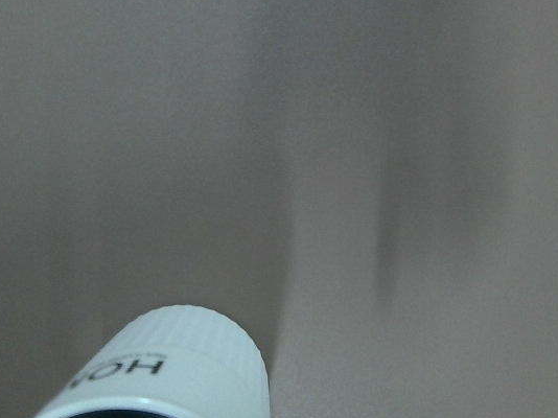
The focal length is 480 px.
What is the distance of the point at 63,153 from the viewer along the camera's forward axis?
0.695ft

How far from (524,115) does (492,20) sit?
43mm

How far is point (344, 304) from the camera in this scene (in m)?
0.219

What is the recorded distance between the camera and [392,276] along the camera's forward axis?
218 millimetres

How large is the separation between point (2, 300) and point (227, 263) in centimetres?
10.4

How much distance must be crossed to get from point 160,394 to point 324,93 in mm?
139

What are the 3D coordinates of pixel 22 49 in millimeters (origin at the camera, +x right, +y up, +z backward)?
(-111, 69, -208)

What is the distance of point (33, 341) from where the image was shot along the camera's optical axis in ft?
0.719

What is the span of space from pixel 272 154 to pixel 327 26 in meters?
0.059

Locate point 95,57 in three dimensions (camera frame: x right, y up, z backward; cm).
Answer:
(-7.9, 6.5, -20.8)

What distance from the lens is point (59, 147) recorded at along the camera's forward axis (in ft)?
0.694

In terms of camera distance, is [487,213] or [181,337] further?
[487,213]

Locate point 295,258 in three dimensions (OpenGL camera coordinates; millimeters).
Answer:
(7, -22, -217)

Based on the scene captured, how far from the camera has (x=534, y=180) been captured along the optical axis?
215 mm

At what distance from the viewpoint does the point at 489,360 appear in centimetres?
22.2

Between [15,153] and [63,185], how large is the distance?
0.082 ft

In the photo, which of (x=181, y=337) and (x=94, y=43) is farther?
(x=94, y=43)

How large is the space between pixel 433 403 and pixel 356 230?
0.292 feet

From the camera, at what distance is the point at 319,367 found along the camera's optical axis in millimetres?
221

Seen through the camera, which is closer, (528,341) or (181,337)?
(181,337)

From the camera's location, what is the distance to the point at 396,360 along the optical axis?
0.726 ft
